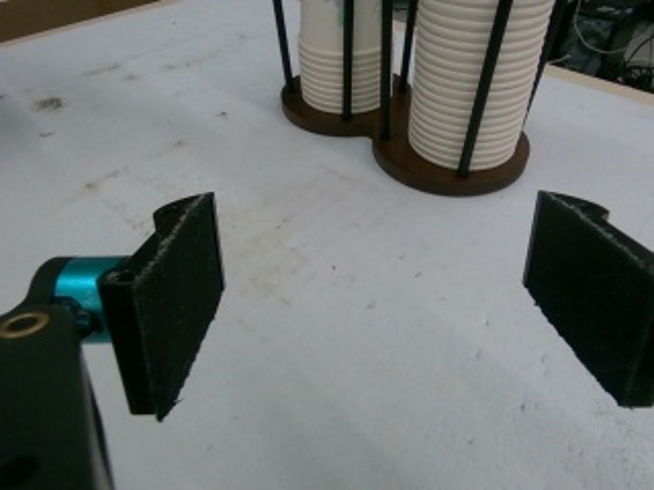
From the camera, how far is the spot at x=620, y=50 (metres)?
1.513 m

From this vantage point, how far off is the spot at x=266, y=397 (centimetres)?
18.6 cm

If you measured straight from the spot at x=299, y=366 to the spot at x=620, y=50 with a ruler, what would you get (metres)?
1.830 m

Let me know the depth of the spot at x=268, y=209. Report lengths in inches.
10.8 in

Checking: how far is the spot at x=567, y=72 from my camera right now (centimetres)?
40.1 cm

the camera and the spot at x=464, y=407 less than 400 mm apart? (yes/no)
yes

